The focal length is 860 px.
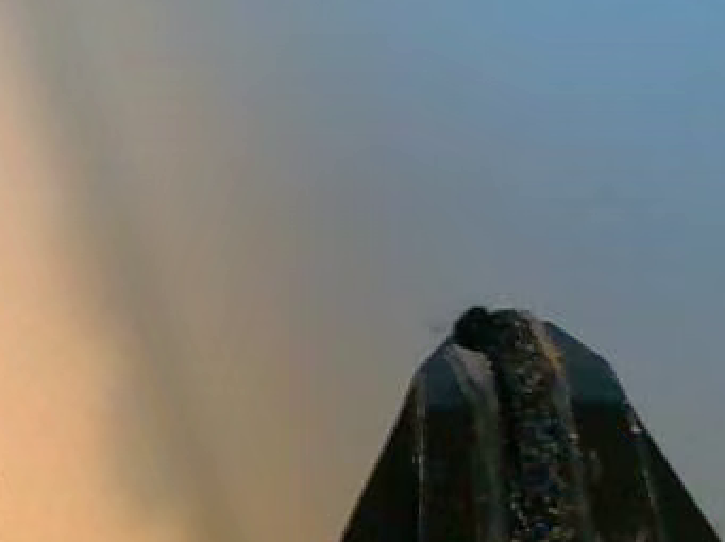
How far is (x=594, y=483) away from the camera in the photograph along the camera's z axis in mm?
77

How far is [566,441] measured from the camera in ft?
0.263

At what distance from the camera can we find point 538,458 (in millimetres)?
79

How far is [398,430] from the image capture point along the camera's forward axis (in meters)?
0.085

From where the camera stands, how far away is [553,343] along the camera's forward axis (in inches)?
3.63

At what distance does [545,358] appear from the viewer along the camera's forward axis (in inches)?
3.52

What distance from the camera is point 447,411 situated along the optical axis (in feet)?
0.277

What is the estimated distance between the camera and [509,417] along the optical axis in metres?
0.083
